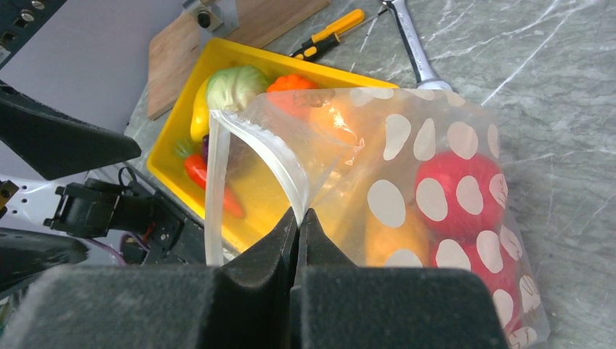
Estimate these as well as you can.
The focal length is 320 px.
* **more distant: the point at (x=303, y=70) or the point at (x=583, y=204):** The point at (x=303, y=70)
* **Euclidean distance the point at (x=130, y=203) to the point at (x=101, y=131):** 367 mm
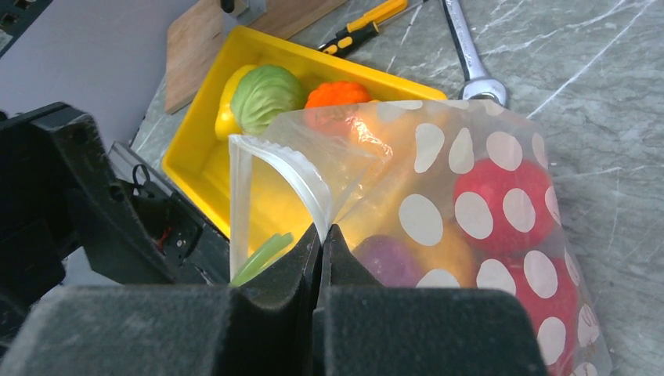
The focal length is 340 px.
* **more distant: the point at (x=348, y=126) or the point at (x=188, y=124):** The point at (x=188, y=124)
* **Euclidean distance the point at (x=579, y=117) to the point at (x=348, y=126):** 240 mm
